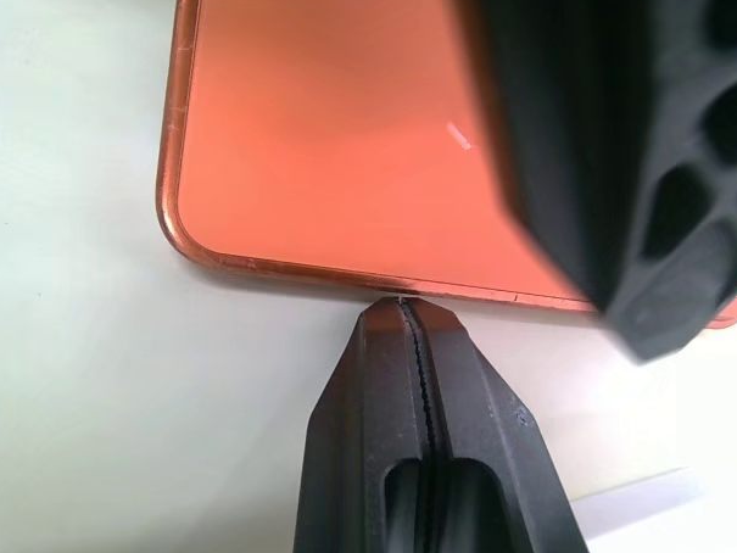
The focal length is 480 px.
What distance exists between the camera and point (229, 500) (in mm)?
84

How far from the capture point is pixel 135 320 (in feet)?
0.279

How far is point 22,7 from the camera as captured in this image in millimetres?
88

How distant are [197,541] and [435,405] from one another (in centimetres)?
5.1

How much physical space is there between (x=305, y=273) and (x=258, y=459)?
3.5 cm

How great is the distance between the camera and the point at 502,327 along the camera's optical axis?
0.336ft

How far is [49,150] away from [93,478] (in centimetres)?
5.8

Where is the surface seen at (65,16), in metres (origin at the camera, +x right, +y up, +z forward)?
(-0.058, 0.049, 0.089)

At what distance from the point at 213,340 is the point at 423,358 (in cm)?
4.0

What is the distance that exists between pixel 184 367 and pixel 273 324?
0.058ft

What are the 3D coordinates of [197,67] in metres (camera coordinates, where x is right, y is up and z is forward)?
(-0.032, 0.039, 0.088)

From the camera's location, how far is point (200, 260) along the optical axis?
0.287 feet

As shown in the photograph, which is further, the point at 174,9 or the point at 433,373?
the point at 174,9

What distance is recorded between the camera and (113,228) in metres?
0.085

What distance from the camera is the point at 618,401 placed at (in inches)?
4.53

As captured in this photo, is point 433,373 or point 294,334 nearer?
point 433,373

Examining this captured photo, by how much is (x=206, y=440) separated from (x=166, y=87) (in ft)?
0.215

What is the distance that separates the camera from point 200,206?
0.087 m

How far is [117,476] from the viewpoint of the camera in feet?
0.264

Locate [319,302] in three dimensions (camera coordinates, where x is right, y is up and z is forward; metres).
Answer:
(-0.010, -0.005, 0.094)
